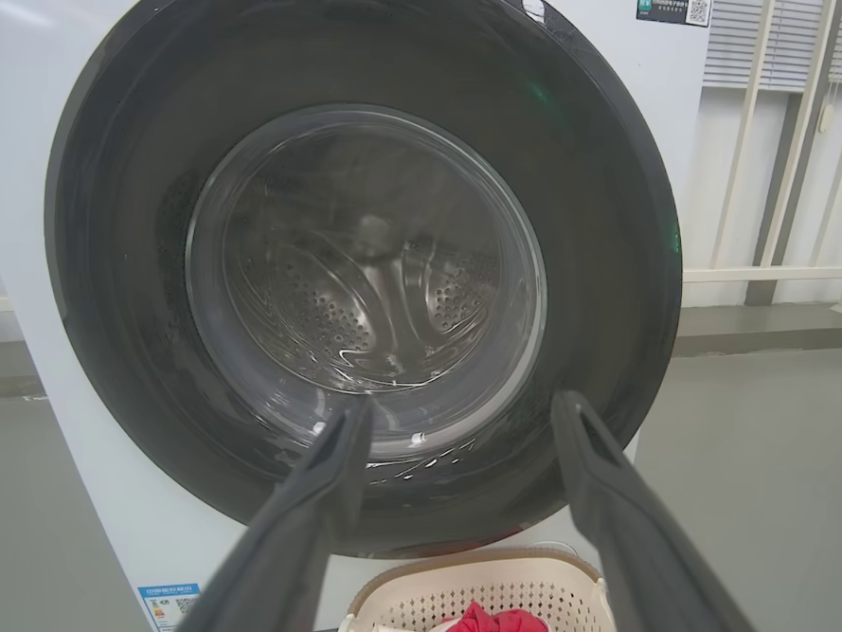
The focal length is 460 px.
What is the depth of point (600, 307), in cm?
36.9
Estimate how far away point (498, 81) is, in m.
0.305
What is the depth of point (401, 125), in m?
0.353
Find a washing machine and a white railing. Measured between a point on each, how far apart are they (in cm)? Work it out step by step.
Washing machine: pixel (325, 197), depth: about 39.7 cm
White railing: pixel (733, 228), depth: about 146.3 cm
Gap across the image: about 100.4 cm
Depth gap = 146.3 - 39.7 = 106.6 cm
Distance = sqrt(gap across the image^2 + depth gap^2) = sqrt(100.4^2 + 106.6^2) = 146.4 cm
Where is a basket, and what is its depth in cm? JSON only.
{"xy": [540, 581], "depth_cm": 54.3}
